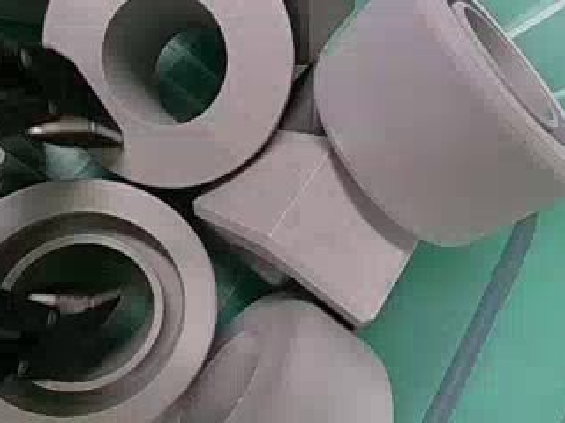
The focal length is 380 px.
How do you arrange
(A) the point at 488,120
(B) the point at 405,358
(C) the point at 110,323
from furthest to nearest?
(C) the point at 110,323 > (B) the point at 405,358 > (A) the point at 488,120

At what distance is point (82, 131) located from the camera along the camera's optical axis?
0.148m

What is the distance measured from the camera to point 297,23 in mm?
175

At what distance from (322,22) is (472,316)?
0.473 ft

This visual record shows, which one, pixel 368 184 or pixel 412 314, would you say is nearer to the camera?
pixel 368 184

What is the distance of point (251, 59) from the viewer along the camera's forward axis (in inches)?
6.58

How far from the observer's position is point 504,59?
0.509ft

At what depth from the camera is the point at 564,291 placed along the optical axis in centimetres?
12.3

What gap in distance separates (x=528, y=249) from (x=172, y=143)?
0.503ft

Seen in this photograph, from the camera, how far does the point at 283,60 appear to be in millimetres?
167

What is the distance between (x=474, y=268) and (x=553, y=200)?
42mm

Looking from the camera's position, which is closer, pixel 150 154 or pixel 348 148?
pixel 348 148

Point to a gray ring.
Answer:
(193,291)

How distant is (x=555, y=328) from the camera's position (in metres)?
0.118

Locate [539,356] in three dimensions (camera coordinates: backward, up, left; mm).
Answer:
(-117, -45, -79)

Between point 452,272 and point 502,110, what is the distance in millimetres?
80

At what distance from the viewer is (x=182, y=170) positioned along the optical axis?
17.6cm

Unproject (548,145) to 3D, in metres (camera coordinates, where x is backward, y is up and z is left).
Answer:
(-0.114, 0.020, -0.080)
